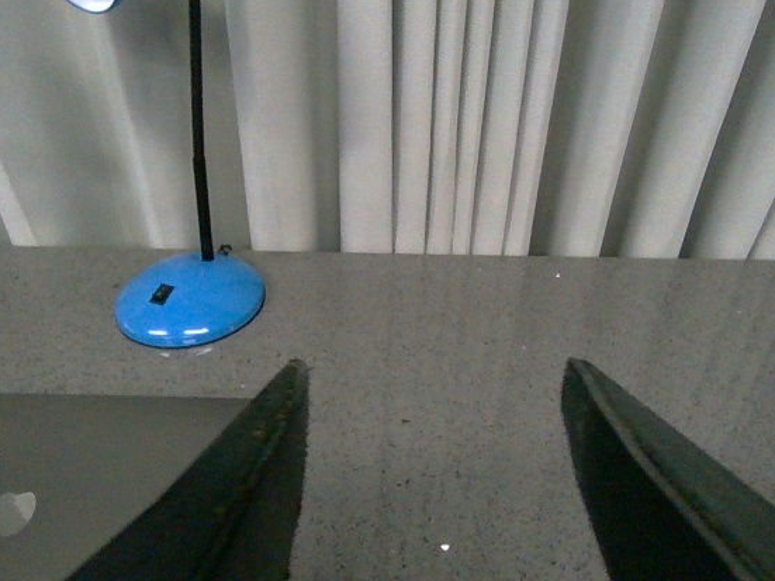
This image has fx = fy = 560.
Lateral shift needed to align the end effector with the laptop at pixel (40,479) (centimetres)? 23.6 centimetres to the left
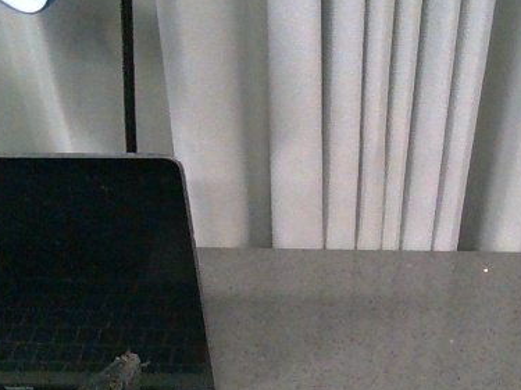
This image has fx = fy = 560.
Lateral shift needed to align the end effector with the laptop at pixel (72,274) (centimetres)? 16.7 centimetres to the left
